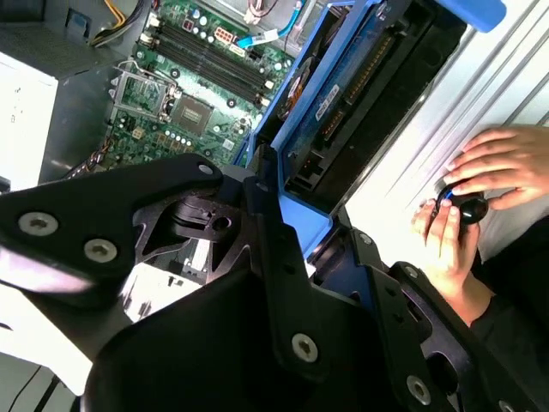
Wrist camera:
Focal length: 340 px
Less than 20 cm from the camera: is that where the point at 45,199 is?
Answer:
yes
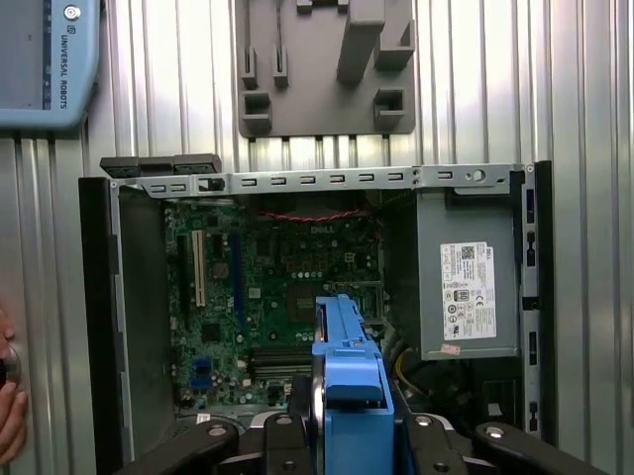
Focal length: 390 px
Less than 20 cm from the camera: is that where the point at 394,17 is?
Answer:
no
